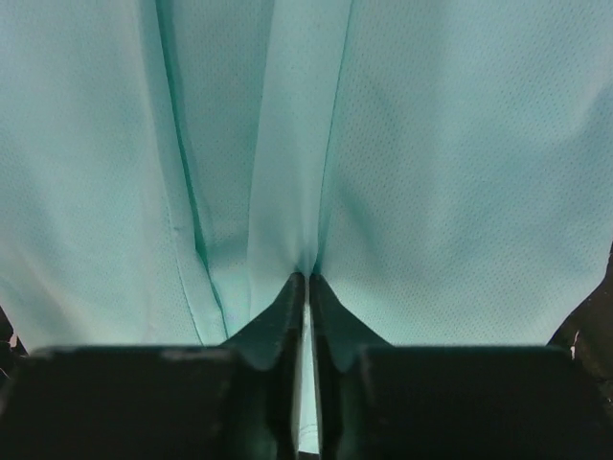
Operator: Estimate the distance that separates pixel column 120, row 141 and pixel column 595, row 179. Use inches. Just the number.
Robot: 6.0
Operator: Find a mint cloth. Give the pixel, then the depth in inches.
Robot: column 460, row 172, 4.6 inches
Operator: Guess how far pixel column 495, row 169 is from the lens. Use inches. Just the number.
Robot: 4.6
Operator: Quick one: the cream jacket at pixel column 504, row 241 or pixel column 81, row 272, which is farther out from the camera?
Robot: not in frame
